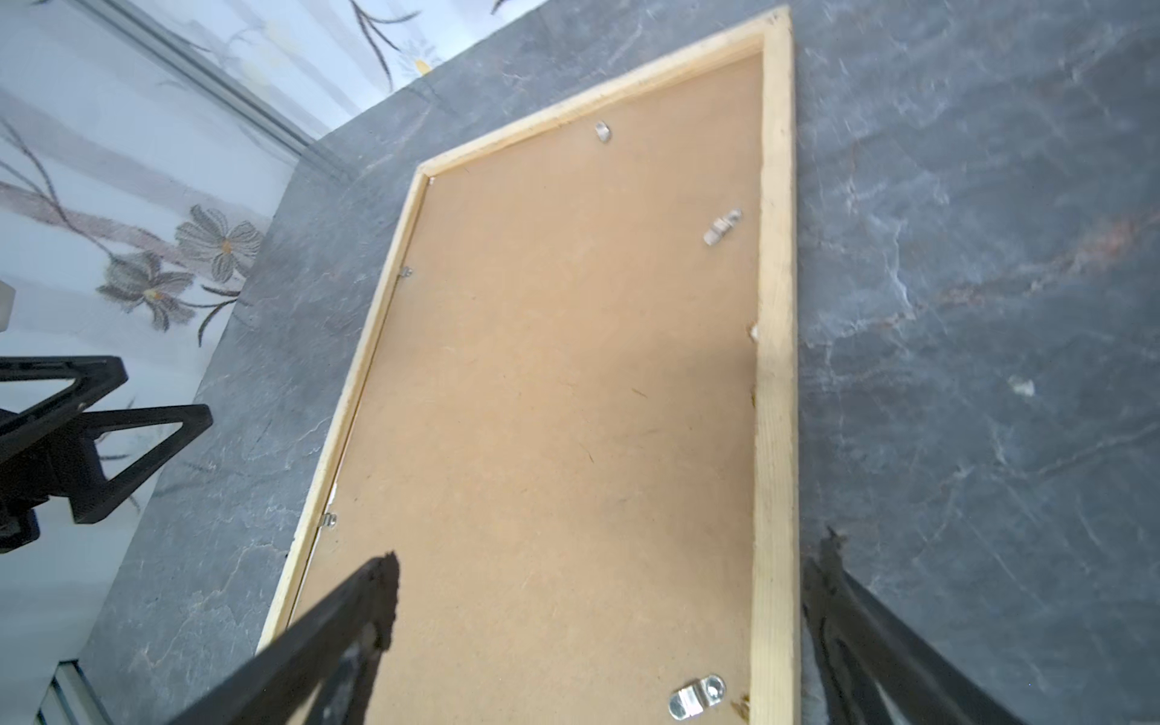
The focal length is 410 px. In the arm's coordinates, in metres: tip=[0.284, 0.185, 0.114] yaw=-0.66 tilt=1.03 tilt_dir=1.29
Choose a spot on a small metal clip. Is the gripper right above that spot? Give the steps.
Small metal clip: pixel (702, 693)
Spot straight below the gripper: (712, 573)
Gap right in the image ≈ -0.009 m
Gap up in the image ≈ -0.037 m
Image right, in the arm's axes = (cos(yaw), sin(yaw)) = (cos(-0.66), sin(-0.66)) = (0.790, -0.613)
Image up, in the arm's axes = (-sin(yaw), cos(yaw)) = (0.613, 0.790)
Move = gap right × image right + gap up × image up = -0.009 × (0.790, -0.613) + (-0.037) × (0.613, 0.790) = (-0.030, -0.024) m
New position = tip + move = (0.284, 0.185) + (-0.030, -0.024) = (0.254, 0.161) m
Distance to move = √((-0.030)² + (-0.024)²) = 0.038 m
Lined up (within 0.02 m)? 0.038 ≥ 0.02, so no
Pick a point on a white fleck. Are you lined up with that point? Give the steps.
White fleck: pixel (1024, 386)
Spot straight below the gripper: (712, 573)
Gap right in the image ≈ 0.116 m
Gap up in the image ≈ 0.056 m
Image right, in the arm's axes = (cos(yaw), sin(yaw)) = (cos(-0.66), sin(-0.66)) = (0.790, -0.613)
Image up, in the arm's axes = (-sin(yaw), cos(yaw)) = (0.613, 0.790)
Move = gap right × image right + gap up × image up = 0.116 × (0.790, -0.613) + 0.056 × (0.613, 0.790) = (0.126, -0.027) m
New position = tip + move = (0.284, 0.185) + (0.126, -0.027) = (0.410, 0.158) m
Distance to move = √(0.126² + (-0.027)²) = 0.129 m
Lined up (within 0.02 m)? 0.129 ≥ 0.02, so no
